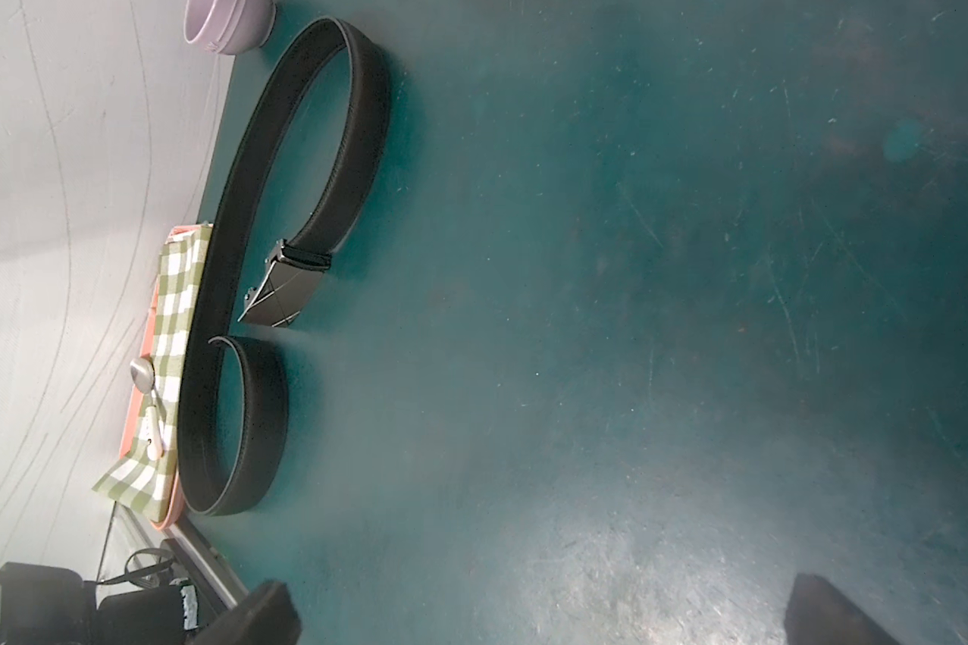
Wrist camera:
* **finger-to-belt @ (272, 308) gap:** 0.407 meters
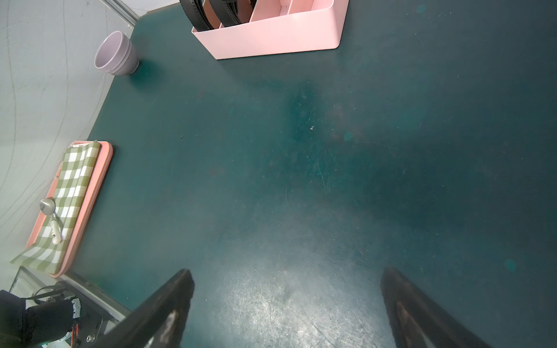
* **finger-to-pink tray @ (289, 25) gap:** 0.373 meters
